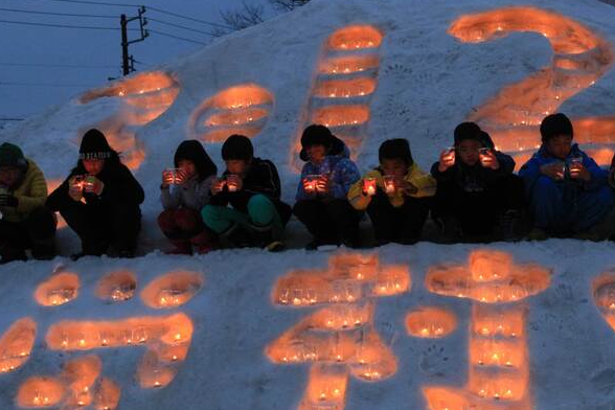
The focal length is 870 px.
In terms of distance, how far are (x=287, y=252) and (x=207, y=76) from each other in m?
2.72

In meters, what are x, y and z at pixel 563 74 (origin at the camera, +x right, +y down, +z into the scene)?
(1.98, -1.01, 6.61)

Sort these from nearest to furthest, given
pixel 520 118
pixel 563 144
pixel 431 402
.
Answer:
pixel 431 402 < pixel 563 144 < pixel 520 118

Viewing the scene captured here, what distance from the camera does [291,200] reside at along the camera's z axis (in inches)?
242

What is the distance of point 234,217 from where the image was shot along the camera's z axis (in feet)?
18.2

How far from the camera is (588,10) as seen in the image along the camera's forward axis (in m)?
7.34

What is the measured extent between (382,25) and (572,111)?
1937mm

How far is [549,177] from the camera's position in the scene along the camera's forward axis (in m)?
5.14

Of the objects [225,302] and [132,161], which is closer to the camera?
[225,302]

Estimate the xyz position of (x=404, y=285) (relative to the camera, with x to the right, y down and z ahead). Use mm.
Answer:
(554, 458, 4951)

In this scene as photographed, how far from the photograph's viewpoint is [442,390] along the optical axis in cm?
438

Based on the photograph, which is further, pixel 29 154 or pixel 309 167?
pixel 29 154

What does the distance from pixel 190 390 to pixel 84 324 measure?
947 mm

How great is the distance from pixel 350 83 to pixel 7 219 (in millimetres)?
2802

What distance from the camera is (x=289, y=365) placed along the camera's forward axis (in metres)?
4.68

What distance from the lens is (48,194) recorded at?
7.09 metres

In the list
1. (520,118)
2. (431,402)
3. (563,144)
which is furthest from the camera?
(520,118)

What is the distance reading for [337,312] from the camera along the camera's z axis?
492cm

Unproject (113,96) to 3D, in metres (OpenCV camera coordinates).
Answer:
(-1.81, -1.01, 8.15)

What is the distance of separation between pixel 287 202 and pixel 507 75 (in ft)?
6.45

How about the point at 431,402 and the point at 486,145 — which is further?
the point at 486,145

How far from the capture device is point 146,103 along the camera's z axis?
7.83 metres

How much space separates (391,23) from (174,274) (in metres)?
3.14
